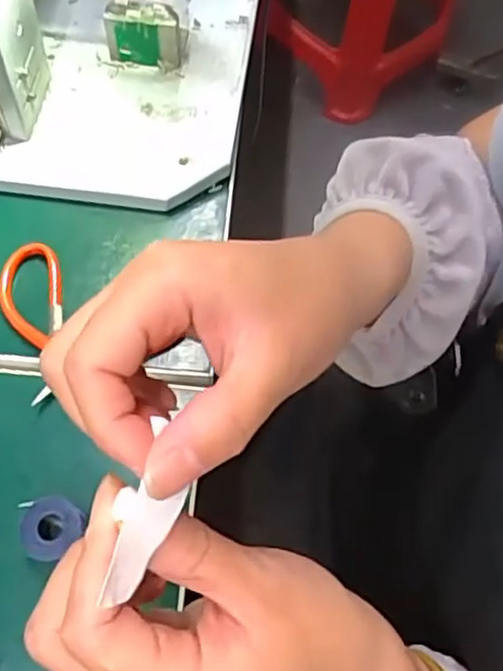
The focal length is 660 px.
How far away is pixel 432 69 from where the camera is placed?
1.471 m

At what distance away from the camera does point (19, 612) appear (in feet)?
1.080

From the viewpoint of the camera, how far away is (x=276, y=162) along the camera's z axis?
140.6 centimetres

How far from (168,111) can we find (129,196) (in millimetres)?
76

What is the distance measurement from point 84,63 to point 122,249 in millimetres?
152

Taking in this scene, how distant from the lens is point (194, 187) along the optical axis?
42.7 centimetres

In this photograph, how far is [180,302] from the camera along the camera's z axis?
200mm

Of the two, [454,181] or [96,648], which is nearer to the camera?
[96,648]

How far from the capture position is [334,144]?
56.92 inches

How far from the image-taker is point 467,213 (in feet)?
0.922

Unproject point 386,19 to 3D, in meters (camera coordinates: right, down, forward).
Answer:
(0.270, -0.635, 1.305)

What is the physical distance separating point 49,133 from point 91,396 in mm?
302

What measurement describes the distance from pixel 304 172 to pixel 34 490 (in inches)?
47.22

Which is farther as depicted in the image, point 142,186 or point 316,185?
point 316,185

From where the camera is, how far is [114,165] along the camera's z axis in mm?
427

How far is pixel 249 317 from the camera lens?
20.3 centimetres

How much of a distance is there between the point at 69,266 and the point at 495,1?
135.7cm

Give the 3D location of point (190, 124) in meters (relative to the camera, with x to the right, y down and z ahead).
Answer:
(-0.042, -0.145, 0.446)

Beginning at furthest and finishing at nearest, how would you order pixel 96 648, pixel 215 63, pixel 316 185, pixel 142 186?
pixel 316 185 → pixel 215 63 → pixel 142 186 → pixel 96 648

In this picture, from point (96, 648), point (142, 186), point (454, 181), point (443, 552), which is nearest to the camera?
point (96, 648)

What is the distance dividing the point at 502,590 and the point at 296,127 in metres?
1.256

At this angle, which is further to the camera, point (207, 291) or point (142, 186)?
point (142, 186)

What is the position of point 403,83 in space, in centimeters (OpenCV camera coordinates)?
(33.8, -56.2, 145.9)
